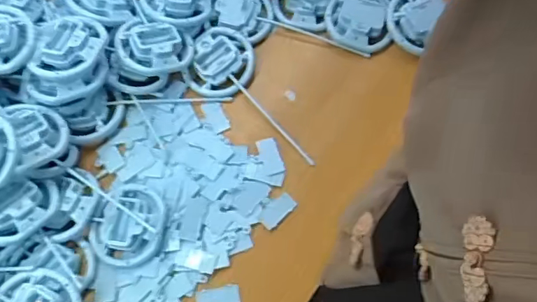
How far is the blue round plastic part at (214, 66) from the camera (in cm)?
70.6
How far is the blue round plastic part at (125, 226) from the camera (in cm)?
62.0
